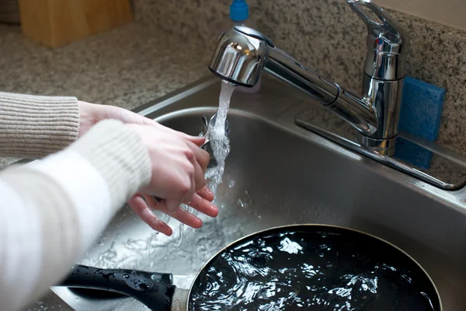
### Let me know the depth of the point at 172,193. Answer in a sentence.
I'd say 95 centimeters.

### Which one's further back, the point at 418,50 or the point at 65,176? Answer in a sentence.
The farther one is the point at 418,50.

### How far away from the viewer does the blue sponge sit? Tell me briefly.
Close to 122 centimeters.

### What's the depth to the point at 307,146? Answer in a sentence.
It's about 126 centimeters away.

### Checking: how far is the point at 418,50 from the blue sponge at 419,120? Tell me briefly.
Straight line: 10 centimeters.

